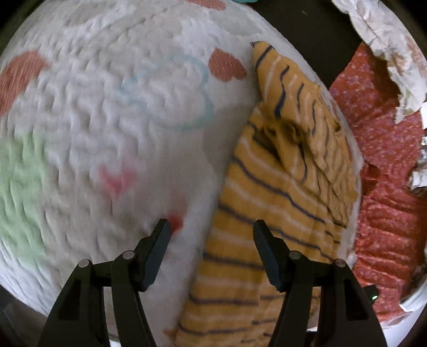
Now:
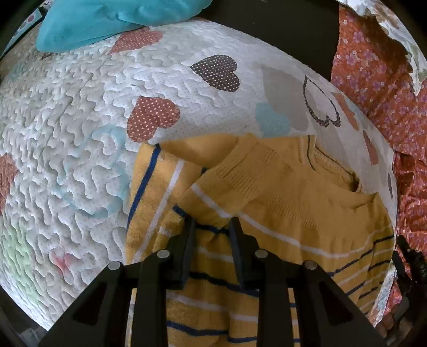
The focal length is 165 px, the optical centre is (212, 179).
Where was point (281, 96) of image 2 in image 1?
hidden
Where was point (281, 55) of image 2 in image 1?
[301, 58]
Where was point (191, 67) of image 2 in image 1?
[250, 43]
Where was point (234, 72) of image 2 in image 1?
hidden
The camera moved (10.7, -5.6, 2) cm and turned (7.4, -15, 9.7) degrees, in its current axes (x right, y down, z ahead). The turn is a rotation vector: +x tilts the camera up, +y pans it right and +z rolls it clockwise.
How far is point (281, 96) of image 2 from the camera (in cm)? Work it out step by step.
Same point in image 1: hidden, so can't triangulate
Depth ≈ 20.8 cm
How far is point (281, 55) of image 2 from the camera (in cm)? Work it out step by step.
Same point in image 1: (301, 58)
Lens distortion: too large to triangulate
Depth ≈ 25.4 cm
